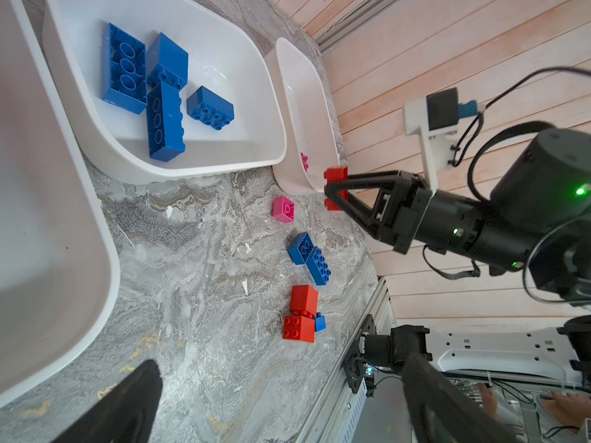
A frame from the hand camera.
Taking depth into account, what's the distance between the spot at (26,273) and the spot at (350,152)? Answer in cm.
81.5 cm
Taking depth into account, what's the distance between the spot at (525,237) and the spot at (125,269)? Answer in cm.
36.7 cm
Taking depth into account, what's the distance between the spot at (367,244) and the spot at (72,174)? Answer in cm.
72.7 cm
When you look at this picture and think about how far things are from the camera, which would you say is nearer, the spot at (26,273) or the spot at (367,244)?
the spot at (26,273)
